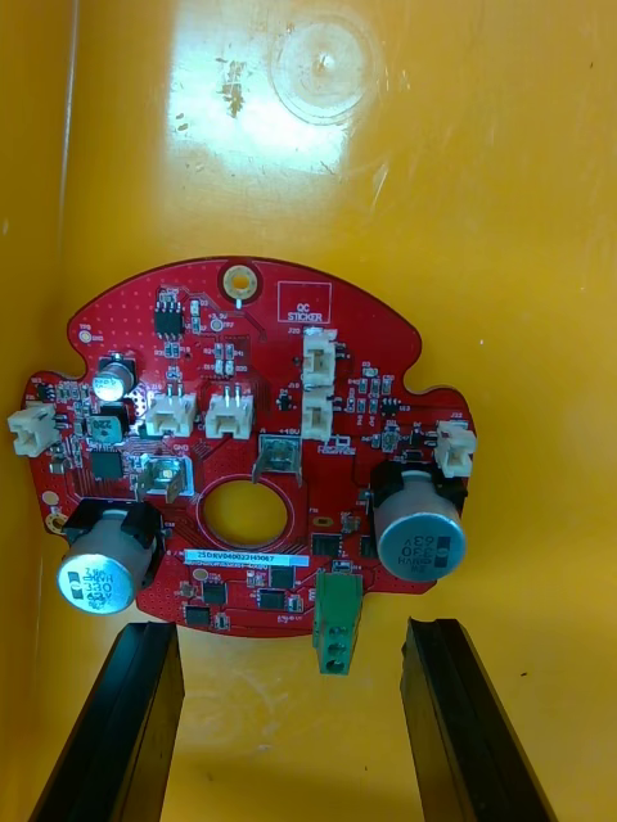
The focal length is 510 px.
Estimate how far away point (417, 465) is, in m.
0.100
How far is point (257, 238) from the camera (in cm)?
10.1
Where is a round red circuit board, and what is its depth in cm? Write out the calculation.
Pixel: (257, 374)
Opposite edges: (23, 396), (462, 507)
Size in pixels = sqrt((462 - 23)^2 + (507 - 396)^2) = 453 px
True size: about 8.8 cm
Distance = focal length * true size / size in pixels = 510 * 8.8 / 453 = 9.9 cm
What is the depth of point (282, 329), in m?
0.091
